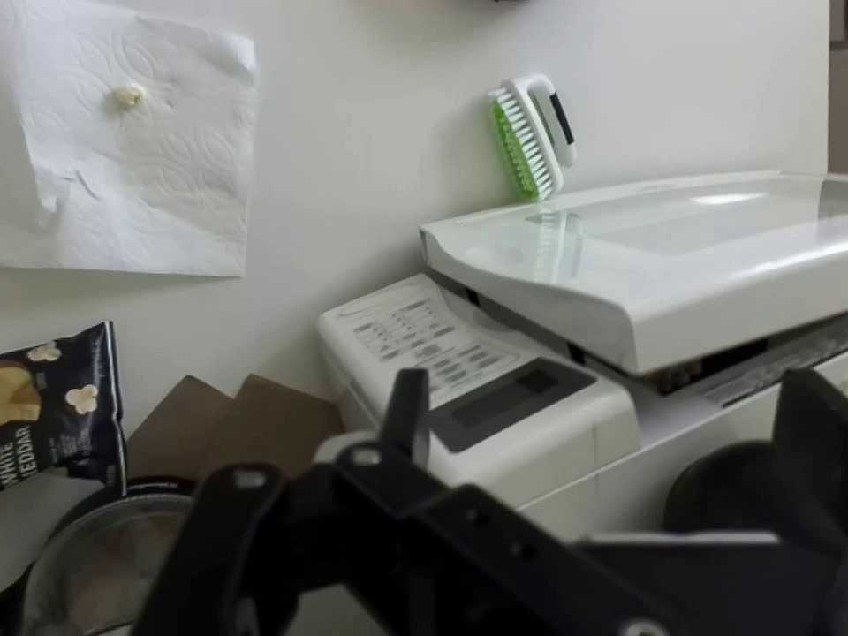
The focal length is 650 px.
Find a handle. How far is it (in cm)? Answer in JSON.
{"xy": [533, 85], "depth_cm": 55.5}
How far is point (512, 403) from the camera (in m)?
0.328
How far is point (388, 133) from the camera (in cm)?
53.0
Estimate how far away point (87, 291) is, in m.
0.470
